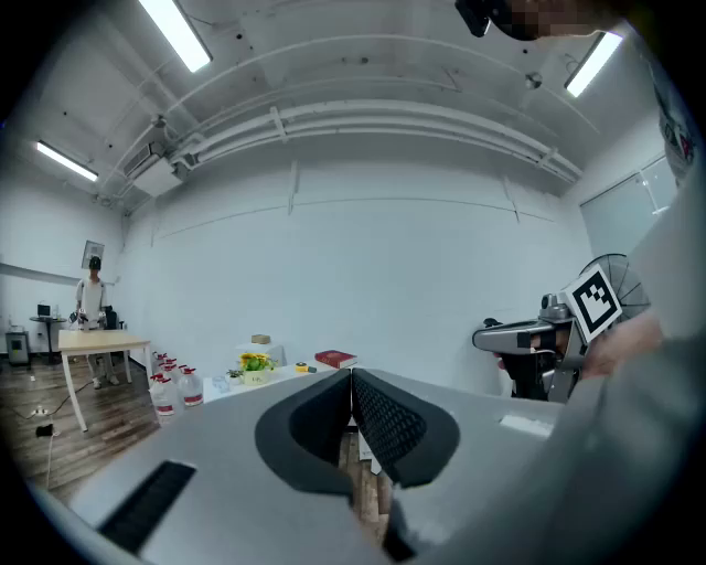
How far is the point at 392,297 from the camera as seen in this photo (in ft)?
4.780

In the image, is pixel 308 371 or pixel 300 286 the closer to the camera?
pixel 308 371

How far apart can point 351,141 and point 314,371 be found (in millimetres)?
2458

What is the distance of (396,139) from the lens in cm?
167.3

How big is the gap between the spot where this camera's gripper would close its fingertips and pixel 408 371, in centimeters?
153.2

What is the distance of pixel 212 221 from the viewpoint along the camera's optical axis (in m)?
1.693

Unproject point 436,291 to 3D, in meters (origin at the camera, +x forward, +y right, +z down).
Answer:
(1.439, 0.762, 0.063)

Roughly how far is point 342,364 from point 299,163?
218.4 centimetres

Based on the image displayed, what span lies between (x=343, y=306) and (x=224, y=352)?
4.646 ft

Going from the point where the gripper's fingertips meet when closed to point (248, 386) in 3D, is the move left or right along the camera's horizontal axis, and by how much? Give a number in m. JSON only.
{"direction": "left", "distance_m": 0.564}

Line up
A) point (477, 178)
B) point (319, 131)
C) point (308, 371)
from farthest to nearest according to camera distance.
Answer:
point (477, 178) → point (319, 131) → point (308, 371)

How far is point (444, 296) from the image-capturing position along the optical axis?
4.695ft

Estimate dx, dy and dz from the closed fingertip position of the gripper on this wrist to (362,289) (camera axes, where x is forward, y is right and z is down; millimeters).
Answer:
(1368, 74, -12)

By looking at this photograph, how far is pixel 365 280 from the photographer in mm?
1486

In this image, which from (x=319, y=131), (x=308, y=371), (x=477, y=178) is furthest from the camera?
(x=477, y=178)

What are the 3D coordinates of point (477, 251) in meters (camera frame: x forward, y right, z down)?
(1.459, 1.262, -0.347)

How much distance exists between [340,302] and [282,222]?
40.66 inches

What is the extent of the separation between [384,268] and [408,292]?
309 millimetres

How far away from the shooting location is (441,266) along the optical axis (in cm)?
146.3

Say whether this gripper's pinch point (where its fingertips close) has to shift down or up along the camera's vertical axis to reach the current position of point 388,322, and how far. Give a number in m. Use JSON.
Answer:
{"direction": "down", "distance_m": 0.280}

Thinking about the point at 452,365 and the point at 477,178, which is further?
the point at 477,178

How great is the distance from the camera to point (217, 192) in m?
1.753

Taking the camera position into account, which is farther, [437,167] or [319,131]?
[437,167]

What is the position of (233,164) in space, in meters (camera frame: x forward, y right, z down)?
(1.799, -1.735, -1.743)

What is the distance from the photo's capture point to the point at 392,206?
1.561m

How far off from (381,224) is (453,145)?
165.5 cm

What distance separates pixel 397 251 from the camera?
1.503 m
